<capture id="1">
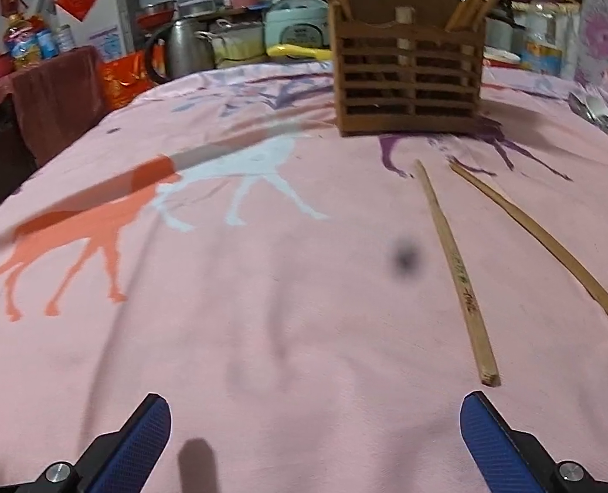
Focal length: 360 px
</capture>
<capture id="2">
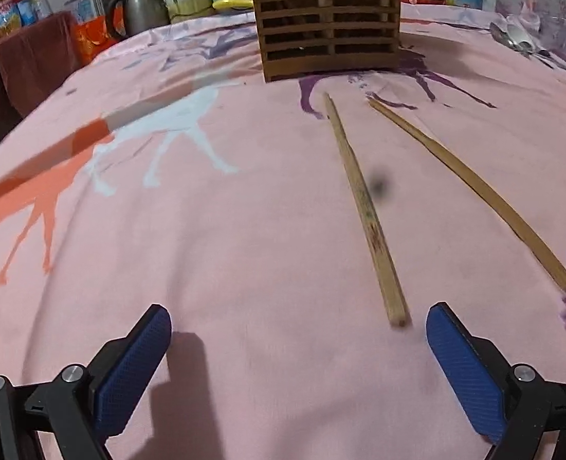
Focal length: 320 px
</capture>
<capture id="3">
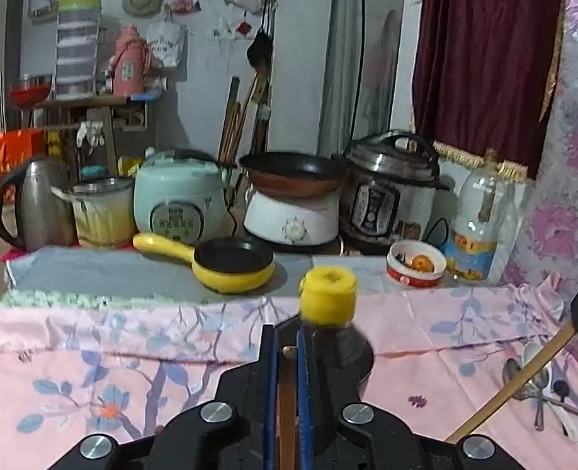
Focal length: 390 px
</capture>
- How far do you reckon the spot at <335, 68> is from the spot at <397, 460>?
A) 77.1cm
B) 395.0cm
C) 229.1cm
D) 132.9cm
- C
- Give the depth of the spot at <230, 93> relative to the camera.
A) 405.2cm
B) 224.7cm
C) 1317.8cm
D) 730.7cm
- B
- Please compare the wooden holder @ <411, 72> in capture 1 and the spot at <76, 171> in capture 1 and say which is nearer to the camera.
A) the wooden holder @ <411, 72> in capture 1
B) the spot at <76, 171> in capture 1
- A
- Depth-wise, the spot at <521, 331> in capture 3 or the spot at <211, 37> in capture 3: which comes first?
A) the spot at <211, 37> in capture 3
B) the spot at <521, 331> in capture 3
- B
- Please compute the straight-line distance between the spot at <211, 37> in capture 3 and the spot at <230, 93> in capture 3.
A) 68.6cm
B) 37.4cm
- B
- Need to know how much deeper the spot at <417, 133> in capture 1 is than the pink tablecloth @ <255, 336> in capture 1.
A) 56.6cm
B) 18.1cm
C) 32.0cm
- B
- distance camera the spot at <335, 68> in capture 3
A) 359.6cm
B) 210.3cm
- B
